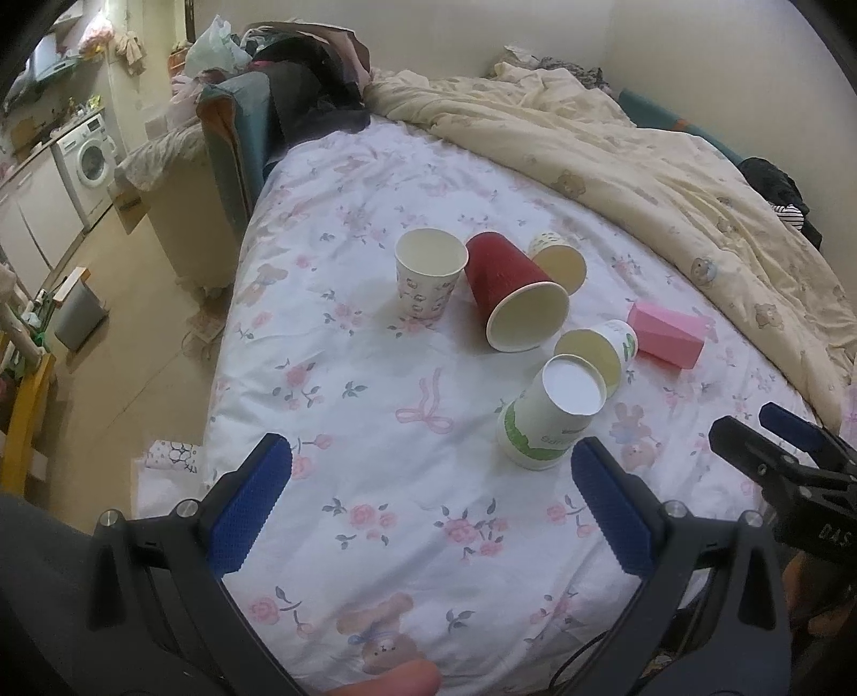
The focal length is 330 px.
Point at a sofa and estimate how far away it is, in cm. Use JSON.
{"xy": [231, 140], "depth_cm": 36.4}
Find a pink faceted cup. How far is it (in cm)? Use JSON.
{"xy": [664, 335], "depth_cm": 30.7}
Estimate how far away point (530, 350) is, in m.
0.331
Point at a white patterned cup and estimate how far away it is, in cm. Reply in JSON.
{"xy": [429, 273], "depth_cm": 28.3}
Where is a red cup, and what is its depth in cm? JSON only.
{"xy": [515, 292], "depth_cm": 27.1}
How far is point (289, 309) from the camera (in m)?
0.308
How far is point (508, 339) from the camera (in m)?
0.316
